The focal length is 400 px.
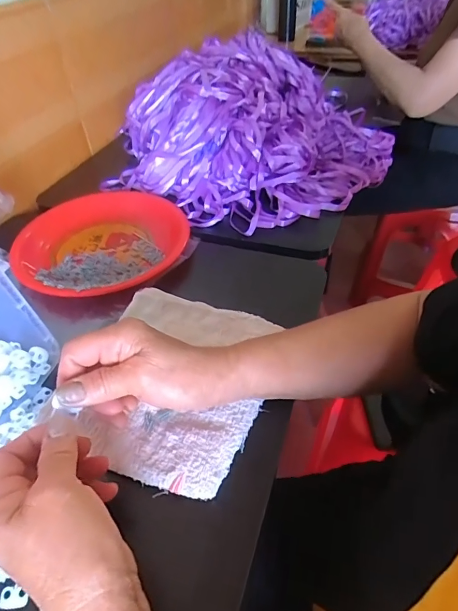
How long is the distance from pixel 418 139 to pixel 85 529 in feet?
3.689

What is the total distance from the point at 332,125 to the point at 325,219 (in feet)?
0.729

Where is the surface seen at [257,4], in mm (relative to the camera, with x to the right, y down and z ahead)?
(99, -1033, 1388)

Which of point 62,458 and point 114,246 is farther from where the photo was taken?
point 114,246

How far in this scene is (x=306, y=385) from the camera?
346mm

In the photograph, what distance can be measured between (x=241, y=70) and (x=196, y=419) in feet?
1.835

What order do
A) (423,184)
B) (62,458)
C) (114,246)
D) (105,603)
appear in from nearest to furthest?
1. (105,603)
2. (62,458)
3. (114,246)
4. (423,184)

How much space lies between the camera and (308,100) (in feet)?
2.351

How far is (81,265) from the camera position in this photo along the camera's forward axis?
533mm

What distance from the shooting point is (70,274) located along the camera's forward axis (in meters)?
0.522

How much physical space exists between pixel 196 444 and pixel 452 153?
3.553 feet

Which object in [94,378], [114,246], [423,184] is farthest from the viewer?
[423,184]

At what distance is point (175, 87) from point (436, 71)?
23.77 inches

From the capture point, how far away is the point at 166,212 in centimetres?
60.5

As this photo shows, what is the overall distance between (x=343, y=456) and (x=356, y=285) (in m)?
0.949

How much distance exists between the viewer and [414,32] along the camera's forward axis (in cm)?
141.8

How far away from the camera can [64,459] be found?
0.253 metres

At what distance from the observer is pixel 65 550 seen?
0.211 m

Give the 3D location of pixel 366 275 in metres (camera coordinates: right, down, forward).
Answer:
(0.509, -0.110, 1.496)

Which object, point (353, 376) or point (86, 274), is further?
point (86, 274)

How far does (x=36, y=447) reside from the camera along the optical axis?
0.277 meters

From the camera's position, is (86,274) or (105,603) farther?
(86,274)

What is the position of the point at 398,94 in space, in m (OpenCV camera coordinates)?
(0.377, -0.469, 0.900)
